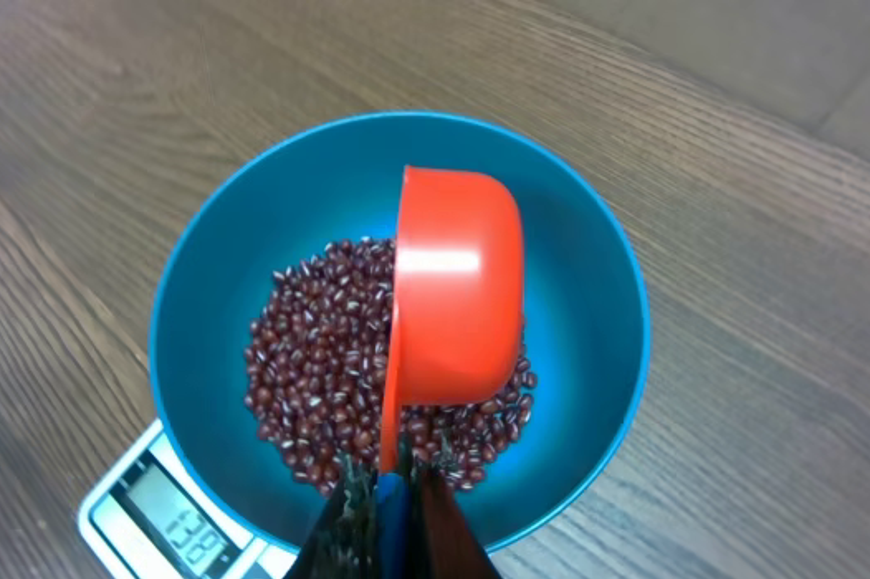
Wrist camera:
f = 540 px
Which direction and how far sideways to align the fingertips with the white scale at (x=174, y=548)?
101 mm left
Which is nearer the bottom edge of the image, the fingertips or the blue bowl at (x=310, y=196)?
the fingertips
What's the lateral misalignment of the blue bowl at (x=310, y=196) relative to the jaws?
44 mm left
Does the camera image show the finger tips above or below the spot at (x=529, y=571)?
above
